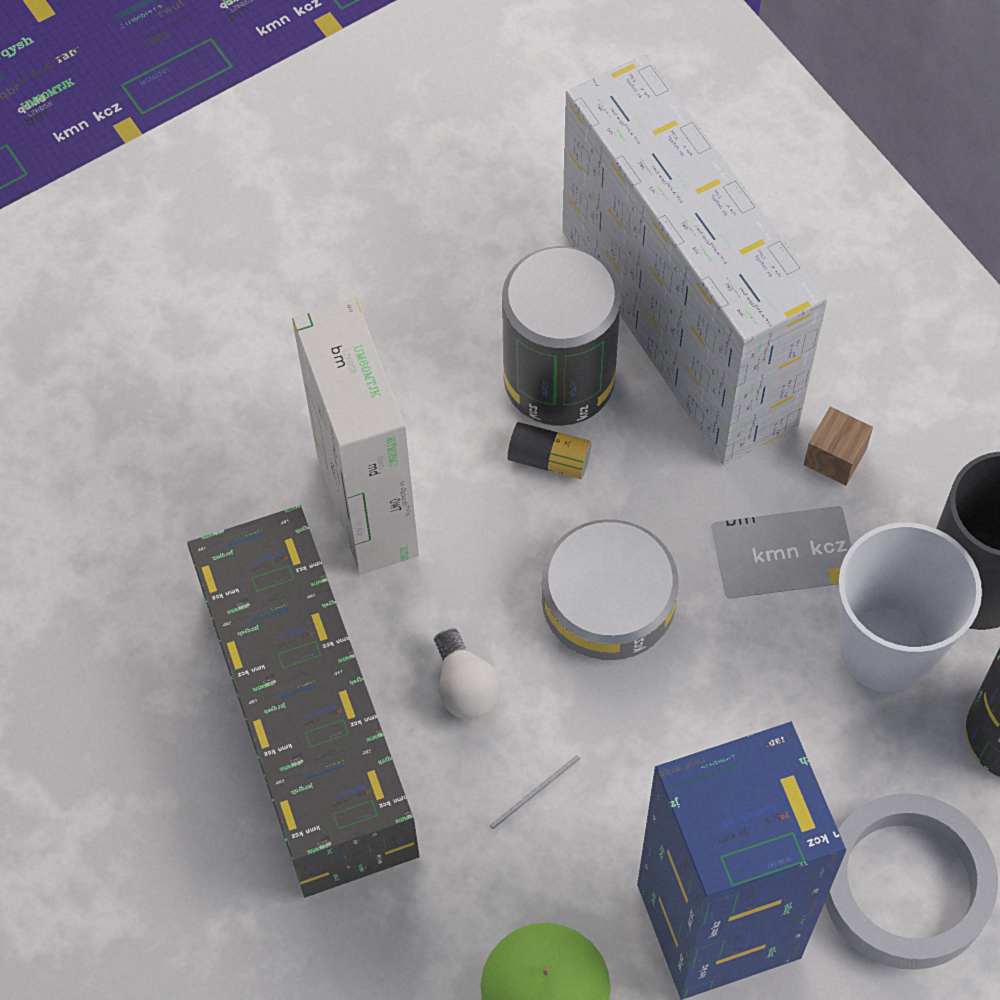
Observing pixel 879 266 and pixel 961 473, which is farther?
pixel 879 266

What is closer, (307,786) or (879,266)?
(307,786)

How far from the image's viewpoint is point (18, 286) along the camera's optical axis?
5.005ft

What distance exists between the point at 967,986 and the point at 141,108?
66.95 inches

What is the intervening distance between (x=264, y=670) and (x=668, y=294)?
1.129 ft

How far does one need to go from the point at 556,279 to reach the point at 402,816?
35.1 cm

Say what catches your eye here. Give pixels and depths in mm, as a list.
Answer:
- box (737,859): 1122 mm
- battery (549,450): 1437 mm

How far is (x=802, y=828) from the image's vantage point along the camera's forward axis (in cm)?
112.9

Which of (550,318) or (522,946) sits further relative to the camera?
(550,318)

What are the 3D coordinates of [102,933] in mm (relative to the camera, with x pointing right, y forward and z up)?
(-235, 1324, -257)

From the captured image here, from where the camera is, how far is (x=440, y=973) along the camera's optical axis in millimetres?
1311

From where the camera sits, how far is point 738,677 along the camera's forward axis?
54.80 inches

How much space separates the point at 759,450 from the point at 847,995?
36.0cm

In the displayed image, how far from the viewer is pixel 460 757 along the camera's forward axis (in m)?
1.371

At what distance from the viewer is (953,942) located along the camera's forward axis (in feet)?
4.237

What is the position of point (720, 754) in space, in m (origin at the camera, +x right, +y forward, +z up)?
(0.113, 1.147, -0.131)

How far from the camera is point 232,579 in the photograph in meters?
1.345

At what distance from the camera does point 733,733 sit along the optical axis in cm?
137.6
